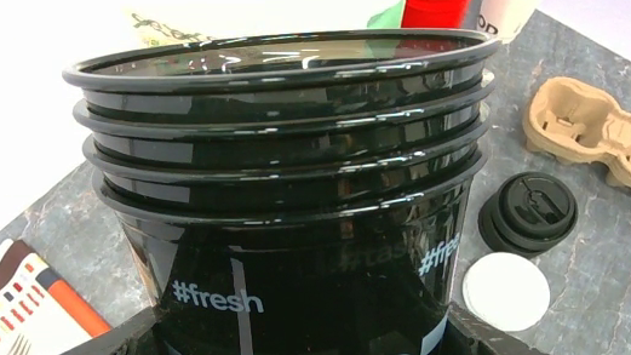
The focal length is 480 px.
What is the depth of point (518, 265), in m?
0.536
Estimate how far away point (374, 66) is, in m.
0.064
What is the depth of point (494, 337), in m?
0.101
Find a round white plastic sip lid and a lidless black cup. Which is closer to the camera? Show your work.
Round white plastic sip lid: at (506, 293), depth: about 52.2 cm
Lidless black cup: at (302, 319), depth: about 8.5 cm
Depths: 8.5 < 52.2
Answer: lidless black cup
